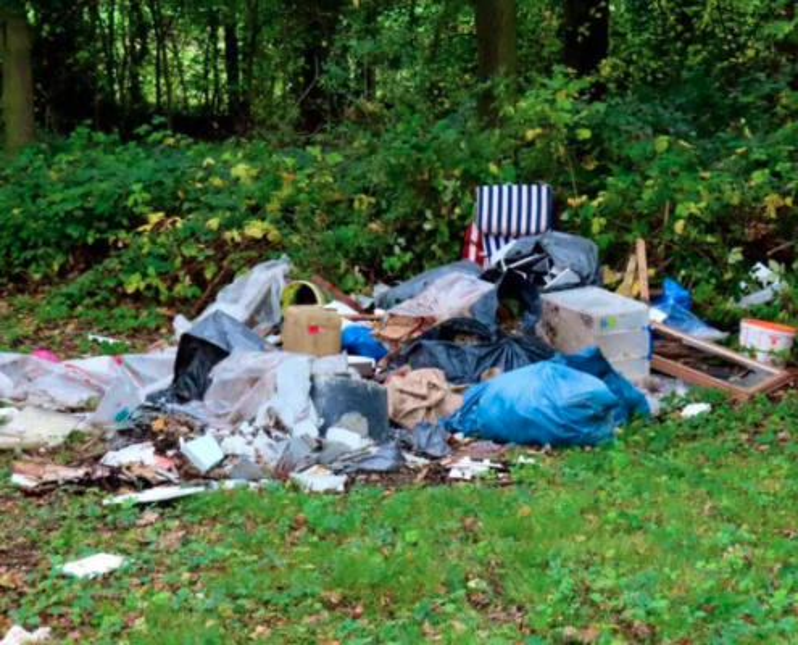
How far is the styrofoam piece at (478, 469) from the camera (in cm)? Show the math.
Opposite edges: (453, 463), (502, 468)
Physical size ≈ 28.6 cm
Size in pixels = √((502 − 453)² + (468 − 463)²) = 49 px
Focal length ≈ 1160 px
Depth = focal length × physical size / size in pixels = 1160 × 28.6 / 49 = 677.1 cm
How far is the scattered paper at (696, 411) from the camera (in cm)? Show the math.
Opposite edges: (680, 412), (711, 406)
Physical size ≈ 21.9 cm
Size in pixels = √((711 − 680)² + (412 − 406)²) = 32 px
Depth = focal length × physical size / size in pixels = 1160 × 21.9 / 32 = 793.9 cm
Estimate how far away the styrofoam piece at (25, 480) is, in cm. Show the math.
Opposite edges: (10, 476), (37, 485)
Physical size ≈ 16.1 cm
Size in pixels = √((37 − 10)² + (485 − 476)²) = 28 px
Depth = focal length × physical size / size in pixels = 1160 × 16.1 / 28 = 667.0 cm
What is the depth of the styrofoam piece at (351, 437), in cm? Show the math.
Opposite edges: (327, 430), (371, 444)
Physical size ≈ 28.5 cm
Size in pixels = √((371 − 327)² + (444 − 430)²) = 46 px
Depth = focal length × physical size / size in pixels = 1160 × 28.5 / 46 = 718.7 cm
